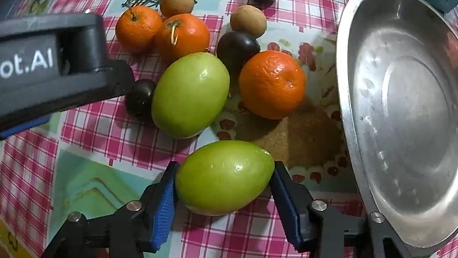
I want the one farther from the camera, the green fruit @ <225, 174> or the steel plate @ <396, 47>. The steel plate
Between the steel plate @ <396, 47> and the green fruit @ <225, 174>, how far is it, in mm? Around 191 mm
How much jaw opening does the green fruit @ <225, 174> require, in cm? Around 3.6 cm
